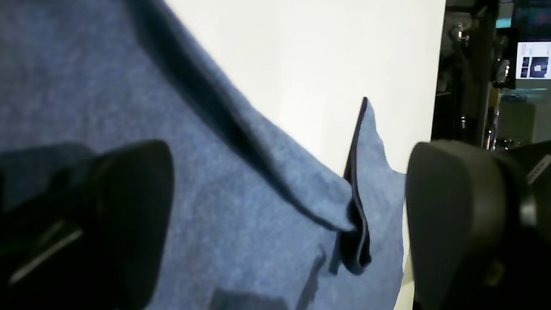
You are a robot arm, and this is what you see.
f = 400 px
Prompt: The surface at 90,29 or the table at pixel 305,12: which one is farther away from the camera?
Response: the table at pixel 305,12

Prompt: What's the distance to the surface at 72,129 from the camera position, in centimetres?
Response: about 12.2 centimetres

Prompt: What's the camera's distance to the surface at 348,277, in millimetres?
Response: about 353 millimetres

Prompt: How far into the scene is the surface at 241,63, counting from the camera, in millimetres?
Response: about 198 millimetres

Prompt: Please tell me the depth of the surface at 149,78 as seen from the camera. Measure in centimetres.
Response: about 14.7 centimetres

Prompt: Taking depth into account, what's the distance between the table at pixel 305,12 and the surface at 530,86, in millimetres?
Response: about 4798 millimetres

